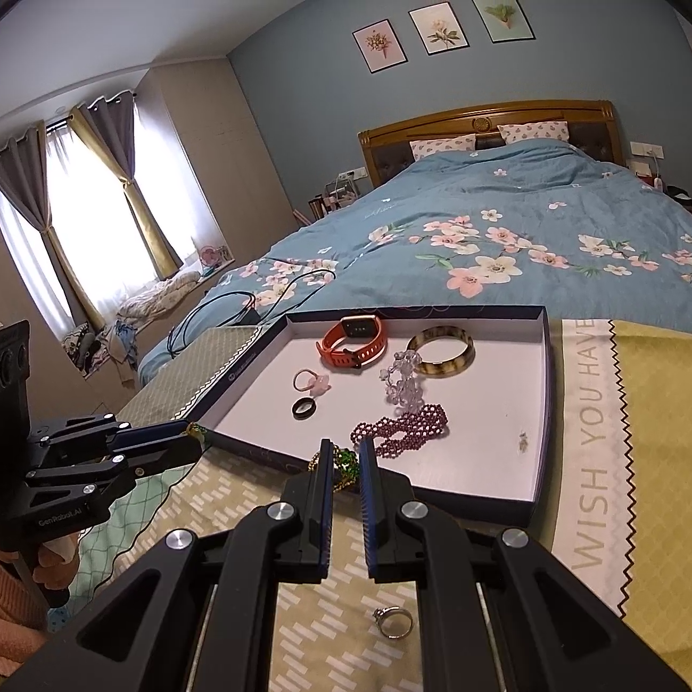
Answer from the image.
Operator: How wide should I open the fingers to get around the orange watch (centimeters)?
Robot: 7.2 centimeters
Operator: Between the orange watch and the blue floral duvet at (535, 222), which is nearer the lens?
Robot: the orange watch
